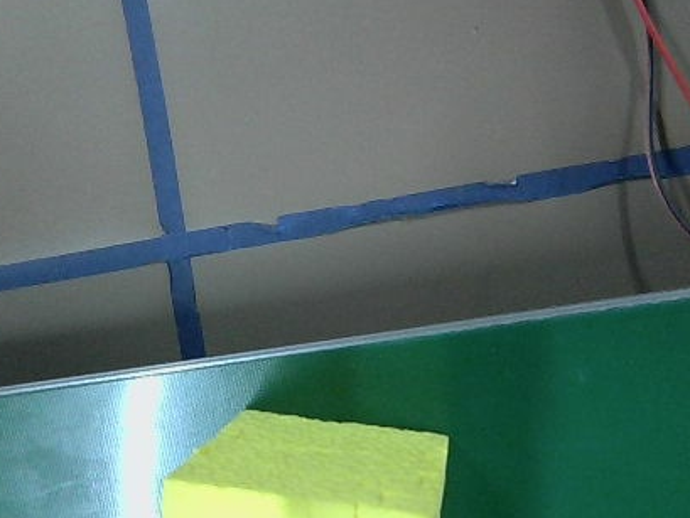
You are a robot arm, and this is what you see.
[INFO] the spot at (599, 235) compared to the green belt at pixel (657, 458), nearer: green belt at pixel (657, 458)
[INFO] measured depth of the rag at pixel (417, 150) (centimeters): Not in the image
